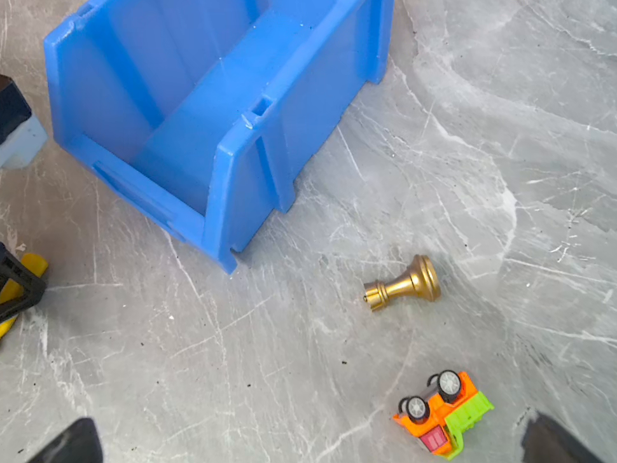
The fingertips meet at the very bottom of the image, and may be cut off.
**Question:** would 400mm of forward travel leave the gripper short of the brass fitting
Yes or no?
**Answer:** No

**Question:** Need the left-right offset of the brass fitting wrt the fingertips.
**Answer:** Right 68mm

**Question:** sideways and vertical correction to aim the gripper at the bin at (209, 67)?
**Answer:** Left 89mm, then up 8mm

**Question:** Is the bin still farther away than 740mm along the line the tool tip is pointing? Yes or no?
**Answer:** No

